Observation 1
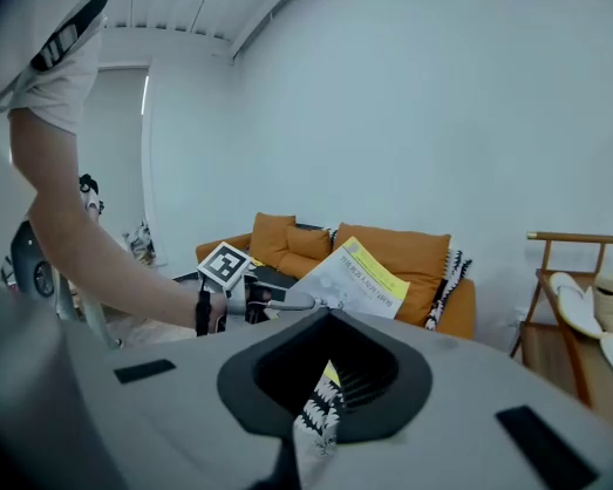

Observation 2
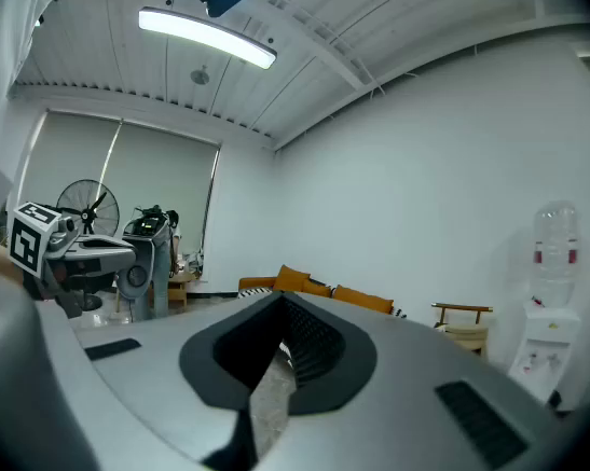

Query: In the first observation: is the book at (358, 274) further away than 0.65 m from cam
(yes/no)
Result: no
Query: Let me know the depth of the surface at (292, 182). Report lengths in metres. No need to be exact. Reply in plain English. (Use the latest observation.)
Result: The picture puts the surface at (292, 182) at a depth of 2.5 m.
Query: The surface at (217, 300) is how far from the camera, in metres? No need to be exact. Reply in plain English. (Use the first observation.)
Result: From the lens, the surface at (217, 300) is about 0.3 m away.
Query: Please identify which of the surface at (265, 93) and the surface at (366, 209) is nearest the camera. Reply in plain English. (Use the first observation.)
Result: Of the surface at (265, 93) and the surface at (366, 209), the lower depth value goes to the surface at (366, 209).
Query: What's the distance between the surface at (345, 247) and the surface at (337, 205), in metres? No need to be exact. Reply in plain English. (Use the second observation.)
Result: The real-world distance between the surface at (345, 247) and the surface at (337, 205) is approximately 0.5 m.
